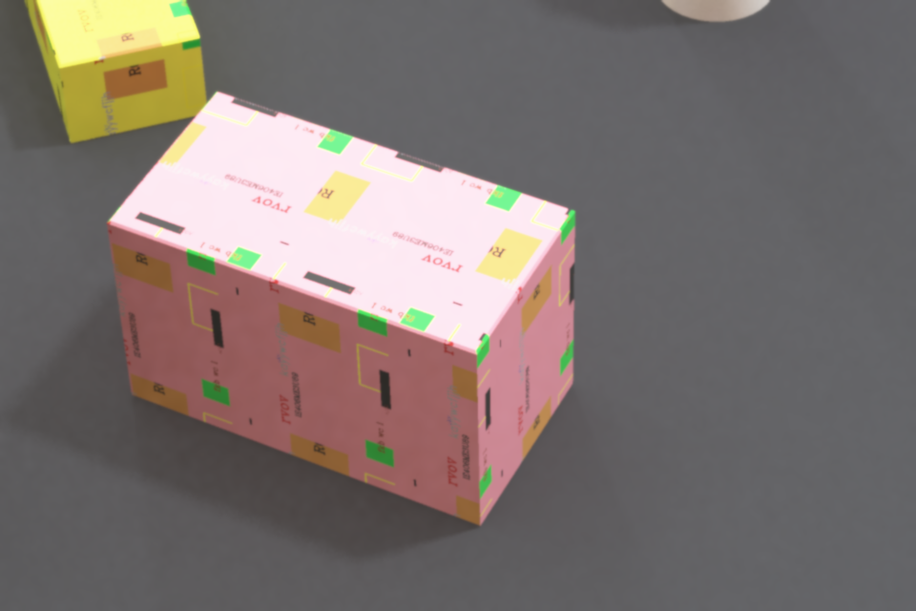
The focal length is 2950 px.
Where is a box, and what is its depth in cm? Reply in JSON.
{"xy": [346, 304], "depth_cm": 86.1}
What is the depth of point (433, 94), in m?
1.041
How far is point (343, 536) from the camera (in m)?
0.900
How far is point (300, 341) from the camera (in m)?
0.882
